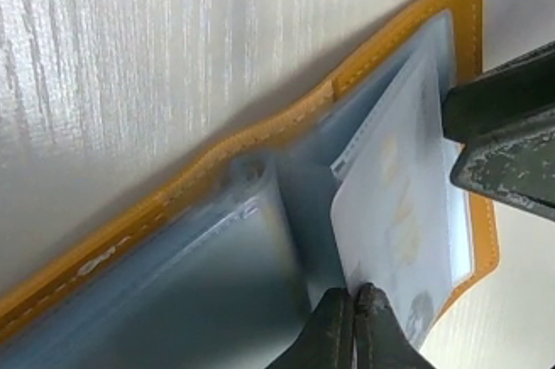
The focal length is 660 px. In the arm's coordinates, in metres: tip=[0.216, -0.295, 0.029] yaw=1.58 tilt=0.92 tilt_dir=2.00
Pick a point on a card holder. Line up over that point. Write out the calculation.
Card holder: at (168, 310)
Going straight down, the gripper lands at: (304, 277)
Gap right in the picture ≈ -0.041 m
Gap up in the picture ≈ 0.019 m, ignoring height (the point only appears below the landing spot because of the viewpoint)
Picture right, in the arm's axes = (cos(yaw), sin(yaw)) = (cos(1.58), sin(1.58)) = (-0.009, 1.000)
Picture up, in the arm's axes = (-sin(yaw), cos(yaw)) = (-1.000, -0.009)
Move = gap right × picture right + gap up × picture up = -0.041 × (-0.009, 1.000) + 0.019 × (-1.000, -0.009) = (-0.019, -0.041) m
New position = tip + move = (0.216, -0.295) + (-0.019, -0.041) = (0.197, -0.336) m
Length of the move = √((-0.019)² + (-0.041)²) = 0.045 m
Lined up before the move (within 0.02 m)? 0.045 ≥ 0.02, so no
